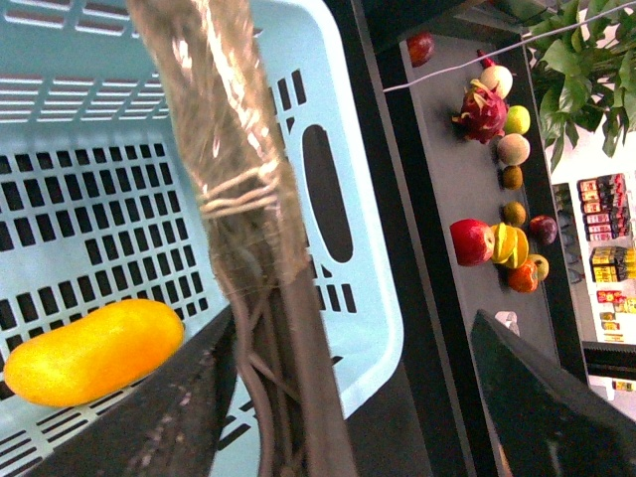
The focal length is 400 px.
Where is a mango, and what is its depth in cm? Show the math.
Location: (94, 350)
Edges: (79, 319), (113, 395)
Size in the image = sqrt((113 - 79)**2 + (395 - 319)**2) = 83 px
Actual size ~ 6.4 cm
Depth = focal length * actual size / size in the image = 400 * 6.4 / 83 = 30.8 cm
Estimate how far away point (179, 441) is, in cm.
7.0
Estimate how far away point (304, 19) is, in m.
0.274
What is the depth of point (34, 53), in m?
0.217
